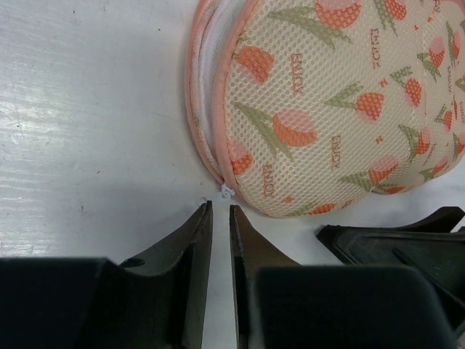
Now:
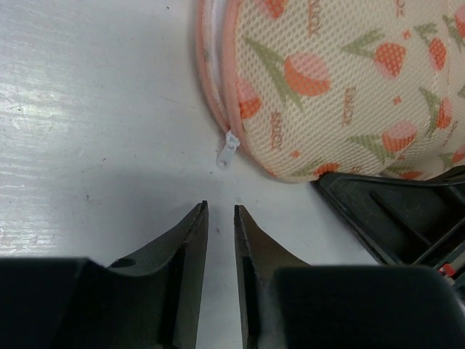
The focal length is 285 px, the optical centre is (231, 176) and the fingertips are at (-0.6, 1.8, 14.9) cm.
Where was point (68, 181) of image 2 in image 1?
[64, 193]
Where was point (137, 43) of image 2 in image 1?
[130, 63]
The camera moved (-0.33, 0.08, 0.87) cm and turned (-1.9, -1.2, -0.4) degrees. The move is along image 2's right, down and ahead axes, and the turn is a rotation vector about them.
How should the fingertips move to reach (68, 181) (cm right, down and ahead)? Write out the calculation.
Match in image 1: (64, 193)
Lens distortion: small
With the camera's turn undone = (64, 193) rotated by (1.9, 1.2, 0.4) degrees = (72, 182)
Disparity in x = 72 - 68 = 4 px, too small to triangulate
Depth ≈ 13.9 cm
Right of the camera = (x - centre x) × depth / focal length = (68 - 231) × 13.9 / 285 = -7.9 cm
Down from the camera = (y - centre y) × depth / focal length = (181 - 176) × 13.9 / 285 = 0.2 cm
Offset = (right, down, depth) - fingertips = (-7.9, 0.2, 13.9) - (-0.6, 1.8, 14.9) = (-7.3, -1.6, -1.0) cm
Between the fingers? no
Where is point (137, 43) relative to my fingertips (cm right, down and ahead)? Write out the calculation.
Match in image 1: (130, 63)
Lens distortion: small
With the camera's turn undone = (130, 63) rotated by (1.9, 1.2, 0.4) degrees = (136, 52)
Disparity in y = 52 - 43 = 9 px, too small to triangulate
Depth ≈ 15.0 cm
Right of the camera = (x - centre x) × depth / focal length = (137 - 231) × 15.0 / 285 = -4.9 cm
Down from the camera = (y - centre y) × depth / focal length = (43 - 176) × 15.0 / 285 = -7.0 cm
Offset = (right, down, depth) - fingertips = (-4.9, -7.0, 15.0) - (-0.6, 1.8, 14.9) = (-4.3, -8.8, 0.1) cm
Between the fingers? no
